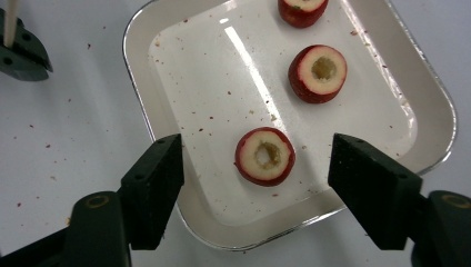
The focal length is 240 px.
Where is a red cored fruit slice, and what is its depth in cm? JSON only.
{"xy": [266, 157], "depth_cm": 13.6}
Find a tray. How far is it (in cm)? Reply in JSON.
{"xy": [211, 49], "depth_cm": 15.4}
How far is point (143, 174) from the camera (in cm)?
6.8
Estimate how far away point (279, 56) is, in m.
0.149
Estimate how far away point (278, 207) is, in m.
0.135
